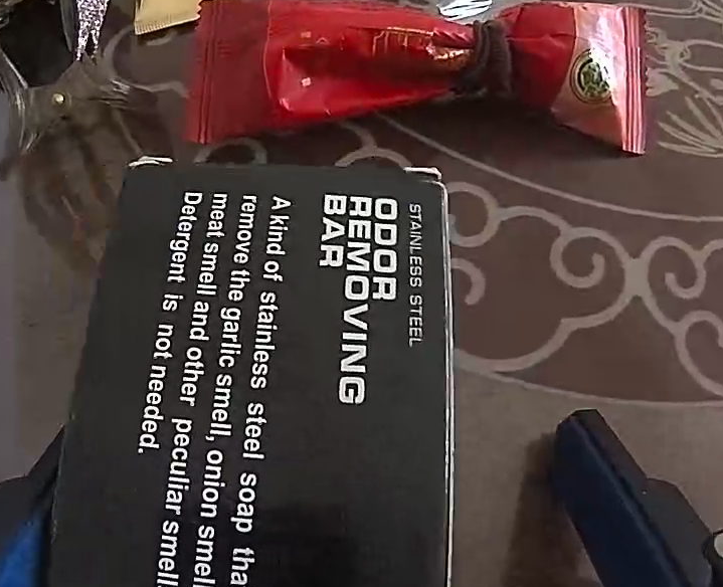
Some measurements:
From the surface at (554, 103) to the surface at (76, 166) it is 125 mm.
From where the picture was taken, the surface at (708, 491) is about 116 mm away.
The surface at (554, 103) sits 149 mm from the camera.
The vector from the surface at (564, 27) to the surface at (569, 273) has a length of 62 mm.
